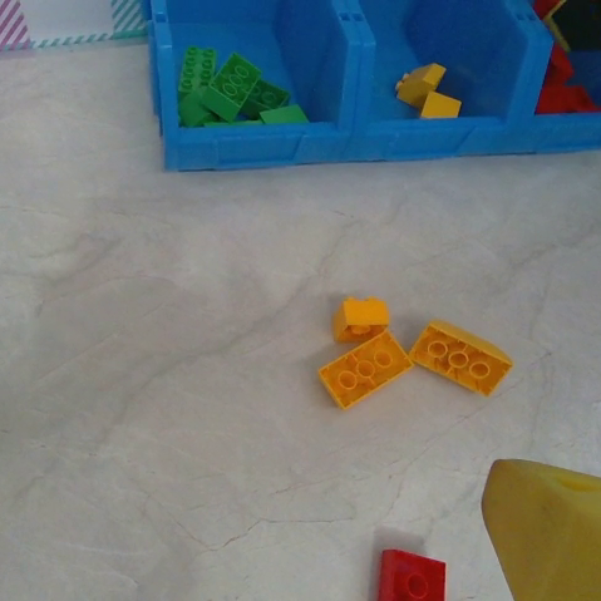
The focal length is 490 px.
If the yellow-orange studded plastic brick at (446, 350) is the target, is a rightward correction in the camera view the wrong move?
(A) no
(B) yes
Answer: (A)
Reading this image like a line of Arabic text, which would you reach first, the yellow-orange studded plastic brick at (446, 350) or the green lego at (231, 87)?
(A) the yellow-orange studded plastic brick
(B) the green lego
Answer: (A)
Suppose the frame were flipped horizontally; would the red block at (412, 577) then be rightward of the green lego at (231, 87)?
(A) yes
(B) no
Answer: (B)
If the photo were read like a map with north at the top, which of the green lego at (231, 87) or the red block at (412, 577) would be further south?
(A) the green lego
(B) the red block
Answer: (B)
